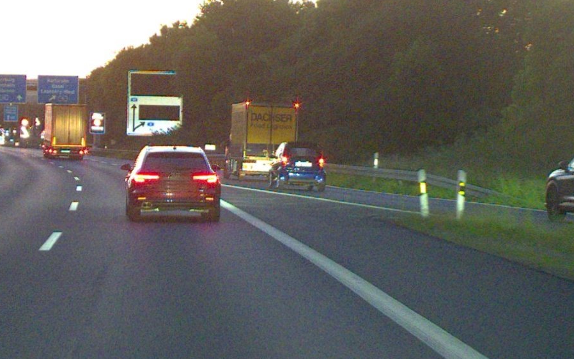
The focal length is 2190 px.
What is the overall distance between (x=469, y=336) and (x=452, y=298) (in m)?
4.07

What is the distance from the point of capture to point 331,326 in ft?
59.0

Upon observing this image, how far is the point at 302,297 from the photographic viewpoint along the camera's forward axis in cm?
2116

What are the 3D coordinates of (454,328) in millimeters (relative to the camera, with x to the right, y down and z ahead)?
(1362, 1205, 17925)

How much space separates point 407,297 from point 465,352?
5263mm

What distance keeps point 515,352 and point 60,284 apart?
8.19 metres

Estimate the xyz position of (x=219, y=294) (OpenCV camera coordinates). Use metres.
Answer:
(-0.66, 1.12, 21.56)

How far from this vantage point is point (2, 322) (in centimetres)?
1802

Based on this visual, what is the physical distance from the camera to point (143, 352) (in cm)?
1569

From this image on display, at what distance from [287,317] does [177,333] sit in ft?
6.06

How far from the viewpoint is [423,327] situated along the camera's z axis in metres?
17.9

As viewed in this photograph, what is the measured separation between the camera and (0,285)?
2279 centimetres

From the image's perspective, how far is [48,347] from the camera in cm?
1617

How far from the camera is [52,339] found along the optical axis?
54.4ft

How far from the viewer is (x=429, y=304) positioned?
20.4 m

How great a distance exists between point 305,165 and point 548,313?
164 feet

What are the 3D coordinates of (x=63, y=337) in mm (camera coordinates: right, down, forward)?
(-1726, 1210, 16856)
